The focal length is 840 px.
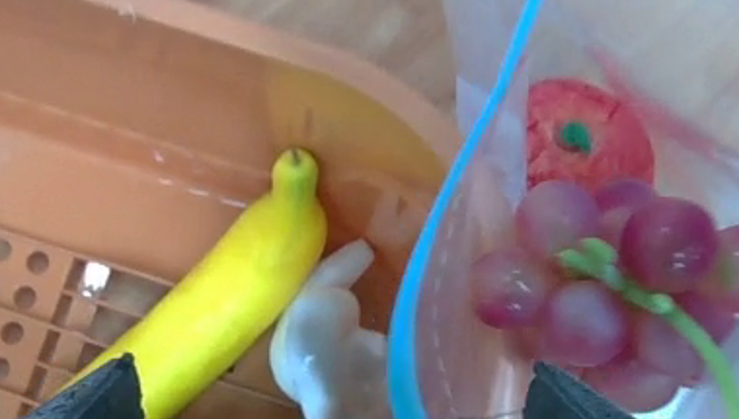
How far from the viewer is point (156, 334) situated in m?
0.306

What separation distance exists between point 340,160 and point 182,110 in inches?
2.20

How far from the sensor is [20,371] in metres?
0.344

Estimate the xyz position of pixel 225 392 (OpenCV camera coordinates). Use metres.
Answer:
(-0.059, 0.075, 0.336)

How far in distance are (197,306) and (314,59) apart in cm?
12.7

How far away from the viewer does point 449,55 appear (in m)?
0.397

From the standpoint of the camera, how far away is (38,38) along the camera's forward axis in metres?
0.259

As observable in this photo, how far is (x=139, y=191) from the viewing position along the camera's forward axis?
36.4 centimetres

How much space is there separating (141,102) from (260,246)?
0.064m

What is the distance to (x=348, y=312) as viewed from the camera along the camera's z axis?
0.994 feet

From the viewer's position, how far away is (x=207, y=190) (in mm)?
359

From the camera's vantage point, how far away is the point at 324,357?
0.283 m

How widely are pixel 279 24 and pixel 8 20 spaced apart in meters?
0.162

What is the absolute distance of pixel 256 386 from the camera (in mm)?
339

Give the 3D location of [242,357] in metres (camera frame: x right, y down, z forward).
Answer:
(-0.052, 0.060, 0.338)

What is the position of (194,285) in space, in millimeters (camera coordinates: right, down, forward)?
(-65, 29, 310)

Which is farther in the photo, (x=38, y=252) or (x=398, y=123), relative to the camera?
(x=38, y=252)

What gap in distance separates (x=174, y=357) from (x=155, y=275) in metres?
0.062

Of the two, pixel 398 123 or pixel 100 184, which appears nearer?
pixel 398 123

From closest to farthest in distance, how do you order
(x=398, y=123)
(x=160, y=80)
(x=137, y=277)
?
(x=398, y=123) → (x=160, y=80) → (x=137, y=277)

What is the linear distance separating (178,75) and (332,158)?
5.5 centimetres

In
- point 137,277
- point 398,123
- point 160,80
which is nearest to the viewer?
point 398,123
